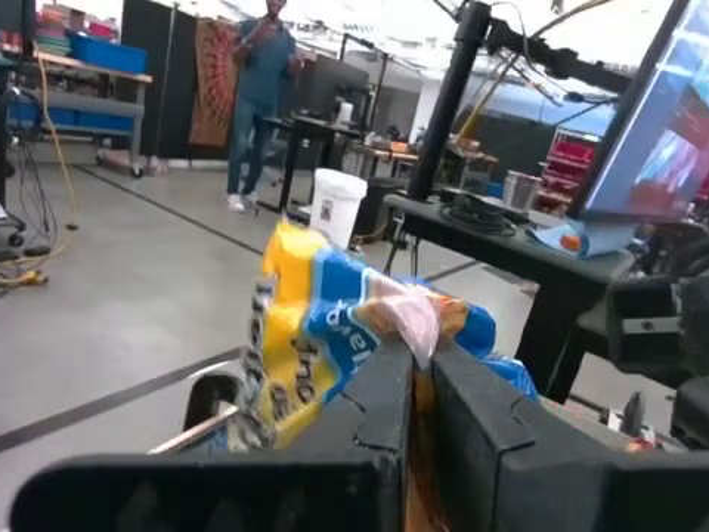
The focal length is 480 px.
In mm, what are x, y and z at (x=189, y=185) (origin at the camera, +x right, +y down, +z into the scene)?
(-1745, -856, 5158)

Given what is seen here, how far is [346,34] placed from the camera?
493.8cm

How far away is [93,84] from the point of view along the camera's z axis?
4.543 m

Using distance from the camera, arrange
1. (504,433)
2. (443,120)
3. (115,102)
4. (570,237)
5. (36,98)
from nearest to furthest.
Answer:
(504,433) < (570,237) < (443,120) < (36,98) < (115,102)

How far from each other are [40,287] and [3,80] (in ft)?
3.951

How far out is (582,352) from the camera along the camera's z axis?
825 mm

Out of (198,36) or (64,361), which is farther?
(198,36)

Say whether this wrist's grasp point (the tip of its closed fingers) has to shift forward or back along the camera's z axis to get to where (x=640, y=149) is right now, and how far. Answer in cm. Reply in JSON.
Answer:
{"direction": "forward", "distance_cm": 58.2}

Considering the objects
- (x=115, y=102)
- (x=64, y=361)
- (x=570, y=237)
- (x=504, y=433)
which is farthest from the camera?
(x=115, y=102)

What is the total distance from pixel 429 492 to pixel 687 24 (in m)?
0.753

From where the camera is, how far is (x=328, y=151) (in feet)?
15.958

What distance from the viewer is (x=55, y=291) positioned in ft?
7.995

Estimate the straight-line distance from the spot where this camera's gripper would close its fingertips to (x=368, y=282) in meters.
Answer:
0.023

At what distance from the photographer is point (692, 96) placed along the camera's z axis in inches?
28.39

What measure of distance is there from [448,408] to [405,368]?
0.40 inches

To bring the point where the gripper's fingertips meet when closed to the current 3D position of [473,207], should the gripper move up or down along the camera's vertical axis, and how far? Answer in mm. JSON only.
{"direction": "up", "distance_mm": 137}

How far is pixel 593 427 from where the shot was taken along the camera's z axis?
424 millimetres

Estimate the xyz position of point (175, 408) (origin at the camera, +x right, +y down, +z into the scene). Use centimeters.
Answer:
(-67.1, 53.4, 181.0)

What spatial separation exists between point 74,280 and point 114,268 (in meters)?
0.277

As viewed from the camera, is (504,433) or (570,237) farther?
(570,237)

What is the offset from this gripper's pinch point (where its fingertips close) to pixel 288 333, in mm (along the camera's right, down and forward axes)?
(-32, -2, 22)

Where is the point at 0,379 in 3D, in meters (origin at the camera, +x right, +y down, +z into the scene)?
(-1.274, 0.408, 1.757)

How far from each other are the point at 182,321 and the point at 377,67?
3.583 meters

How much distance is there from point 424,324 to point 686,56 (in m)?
0.764

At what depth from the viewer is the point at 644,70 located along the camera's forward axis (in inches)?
24.15

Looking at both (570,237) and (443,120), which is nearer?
(570,237)

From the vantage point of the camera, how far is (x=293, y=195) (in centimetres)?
512.2
